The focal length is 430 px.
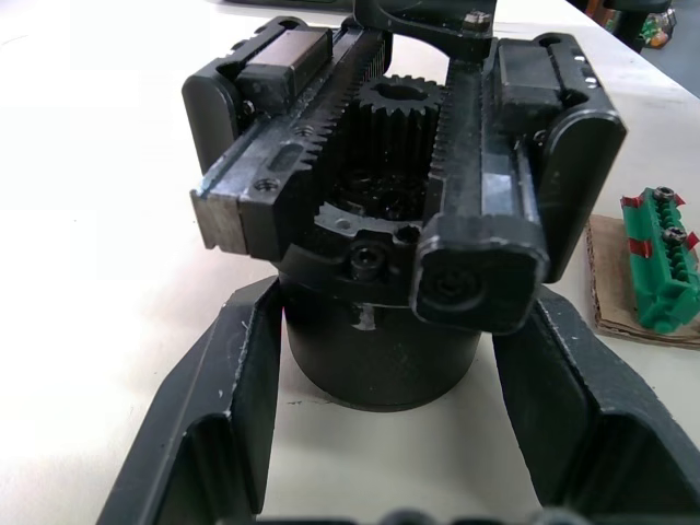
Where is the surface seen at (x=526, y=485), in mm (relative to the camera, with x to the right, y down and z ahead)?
(34, 44, 84)

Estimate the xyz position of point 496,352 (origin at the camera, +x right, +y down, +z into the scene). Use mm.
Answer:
(31, 20, 92)

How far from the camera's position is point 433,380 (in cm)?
8.9

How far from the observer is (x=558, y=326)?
0.07 metres

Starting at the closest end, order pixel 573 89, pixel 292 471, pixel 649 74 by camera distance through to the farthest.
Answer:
pixel 573 89, pixel 292 471, pixel 649 74

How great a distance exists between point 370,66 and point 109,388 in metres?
0.09

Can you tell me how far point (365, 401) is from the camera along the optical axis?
91 millimetres

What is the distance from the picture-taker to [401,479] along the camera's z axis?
0.273 ft

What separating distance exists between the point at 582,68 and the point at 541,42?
0.035 ft

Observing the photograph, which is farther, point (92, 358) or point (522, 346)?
point (92, 358)

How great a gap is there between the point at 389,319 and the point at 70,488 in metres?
0.07

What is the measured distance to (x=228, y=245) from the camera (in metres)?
0.06

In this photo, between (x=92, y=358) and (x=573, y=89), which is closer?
(x=573, y=89)

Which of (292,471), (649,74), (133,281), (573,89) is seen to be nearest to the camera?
(573,89)

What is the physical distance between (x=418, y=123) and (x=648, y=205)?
0.09 m

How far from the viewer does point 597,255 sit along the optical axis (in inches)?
5.08

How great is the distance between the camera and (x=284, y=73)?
63 millimetres

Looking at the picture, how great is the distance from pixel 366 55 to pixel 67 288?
0.10 metres

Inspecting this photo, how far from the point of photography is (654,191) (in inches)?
5.11

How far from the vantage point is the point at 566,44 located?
0.07 meters

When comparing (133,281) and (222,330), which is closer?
(222,330)

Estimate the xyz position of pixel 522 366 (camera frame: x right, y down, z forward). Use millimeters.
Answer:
(30, 19, 75)
